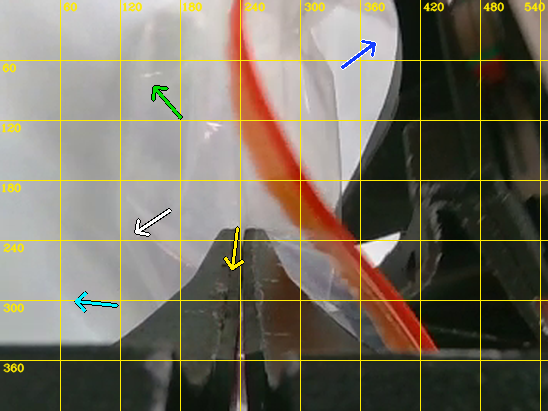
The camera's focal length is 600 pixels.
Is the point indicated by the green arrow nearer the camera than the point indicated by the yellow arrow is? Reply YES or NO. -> NO
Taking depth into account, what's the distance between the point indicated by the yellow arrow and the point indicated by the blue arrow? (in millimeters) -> 317
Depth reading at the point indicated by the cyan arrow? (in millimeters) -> 261
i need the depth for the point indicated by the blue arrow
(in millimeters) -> 401
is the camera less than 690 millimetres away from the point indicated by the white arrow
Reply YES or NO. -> YES
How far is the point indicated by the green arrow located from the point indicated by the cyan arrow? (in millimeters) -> 114
